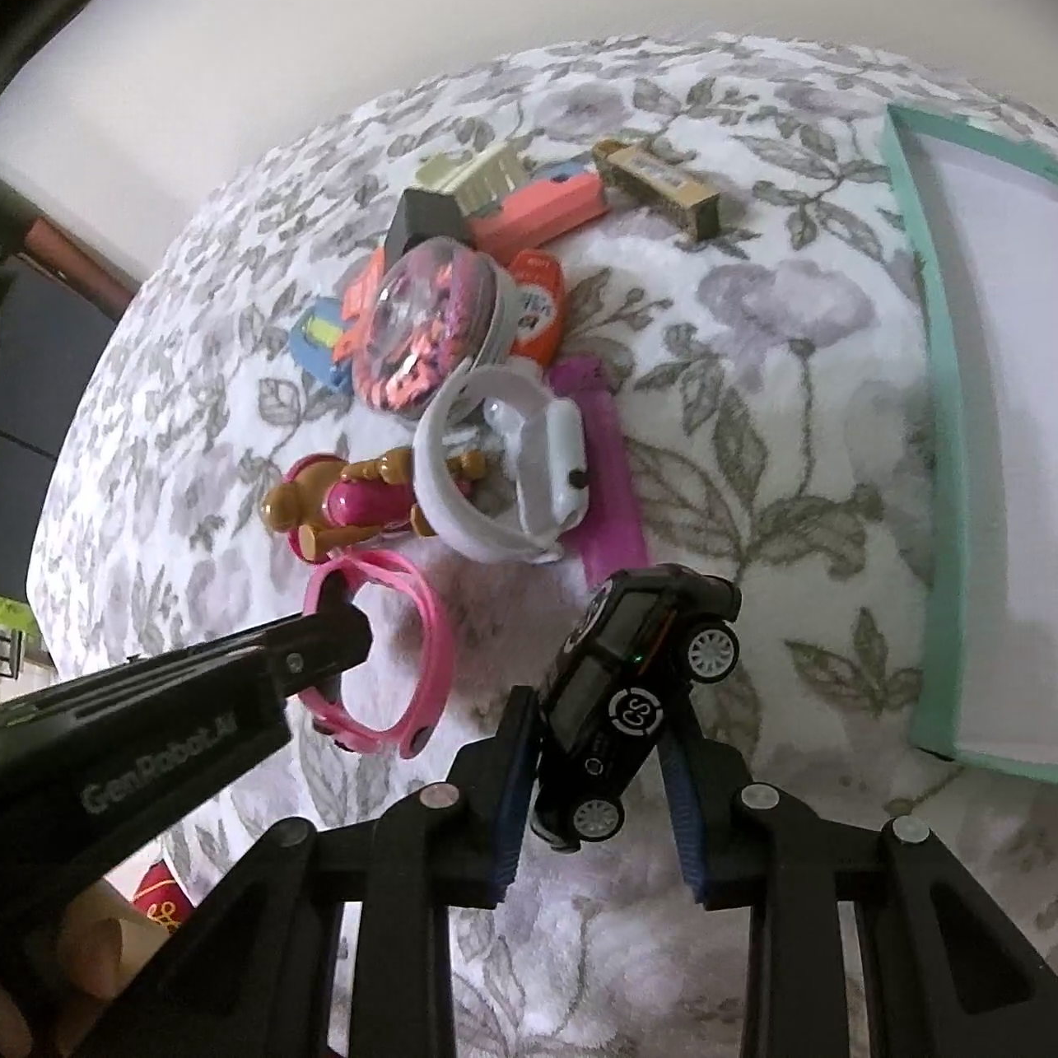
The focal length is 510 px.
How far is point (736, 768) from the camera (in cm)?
8.8
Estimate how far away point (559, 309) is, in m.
0.17
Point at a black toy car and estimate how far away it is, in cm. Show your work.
Pixel: (654, 632)
Edges: (558, 655), (660, 728)
Span in pixels = √((660 - 558)² + (728 - 655)²) = 125 px
Physical span ≈ 2.6 cm
Depth = focal length · physical span / span in pixels = 510 · 2.6 / 125 = 10.6 cm
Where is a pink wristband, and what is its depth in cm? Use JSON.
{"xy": [389, 569], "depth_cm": 14.2}
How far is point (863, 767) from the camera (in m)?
0.12
